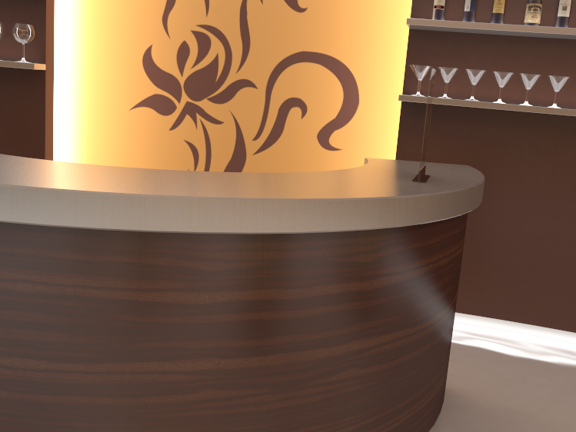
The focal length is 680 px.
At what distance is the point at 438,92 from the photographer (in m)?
4.05

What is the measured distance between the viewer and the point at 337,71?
4.86 m

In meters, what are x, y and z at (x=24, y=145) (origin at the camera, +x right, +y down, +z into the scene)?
(-1.64, -0.44, 4.35)

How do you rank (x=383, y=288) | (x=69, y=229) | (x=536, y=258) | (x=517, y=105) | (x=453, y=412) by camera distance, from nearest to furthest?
(x=69, y=229), (x=383, y=288), (x=453, y=412), (x=517, y=105), (x=536, y=258)

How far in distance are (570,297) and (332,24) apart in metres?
2.42

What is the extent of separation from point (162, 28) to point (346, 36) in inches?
51.7

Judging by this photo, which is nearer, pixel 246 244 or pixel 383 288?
pixel 246 244

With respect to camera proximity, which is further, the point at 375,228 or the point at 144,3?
the point at 144,3

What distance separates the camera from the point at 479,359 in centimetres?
376

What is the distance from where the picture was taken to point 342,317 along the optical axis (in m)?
2.13

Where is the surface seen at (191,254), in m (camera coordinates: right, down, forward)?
(-0.27, 0.10, 1.89)

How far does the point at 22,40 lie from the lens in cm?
407

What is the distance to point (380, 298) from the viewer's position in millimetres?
2221

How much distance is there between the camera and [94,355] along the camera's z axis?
6.27 ft

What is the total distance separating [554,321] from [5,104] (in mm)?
3607

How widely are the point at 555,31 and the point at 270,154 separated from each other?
2.18 m

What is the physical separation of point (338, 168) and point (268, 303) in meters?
3.08

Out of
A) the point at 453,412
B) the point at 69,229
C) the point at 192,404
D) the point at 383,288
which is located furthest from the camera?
the point at 453,412

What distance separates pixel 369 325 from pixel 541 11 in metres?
2.50

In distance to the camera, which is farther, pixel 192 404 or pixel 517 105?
pixel 517 105

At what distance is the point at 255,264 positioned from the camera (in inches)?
77.0

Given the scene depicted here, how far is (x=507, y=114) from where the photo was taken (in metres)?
3.96

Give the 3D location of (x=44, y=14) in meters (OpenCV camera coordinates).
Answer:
(-1.47, -1.22, 4.21)
